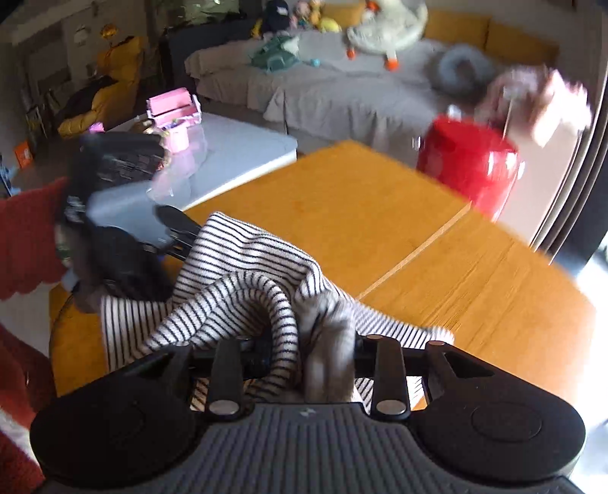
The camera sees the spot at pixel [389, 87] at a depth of 1152 mm.
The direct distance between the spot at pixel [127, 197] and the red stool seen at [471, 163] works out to 608 mm.
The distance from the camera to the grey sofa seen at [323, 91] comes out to 1162 mm.
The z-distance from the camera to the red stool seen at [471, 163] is 510 mm.
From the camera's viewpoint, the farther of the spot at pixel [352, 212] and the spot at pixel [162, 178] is the spot at pixel [162, 178].
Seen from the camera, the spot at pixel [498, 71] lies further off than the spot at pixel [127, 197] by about 716 mm.
